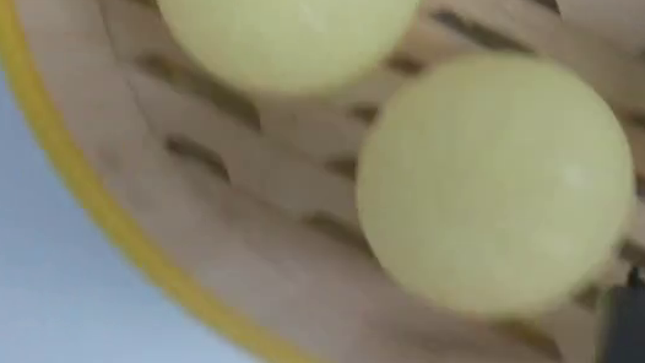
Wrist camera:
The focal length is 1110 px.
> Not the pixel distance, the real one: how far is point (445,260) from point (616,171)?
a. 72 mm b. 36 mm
b.
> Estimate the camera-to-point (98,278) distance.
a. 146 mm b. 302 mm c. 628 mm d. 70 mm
b.
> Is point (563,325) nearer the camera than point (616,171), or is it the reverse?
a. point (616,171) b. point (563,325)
a.
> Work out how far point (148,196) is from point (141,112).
25 mm
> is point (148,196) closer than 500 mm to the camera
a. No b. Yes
b.
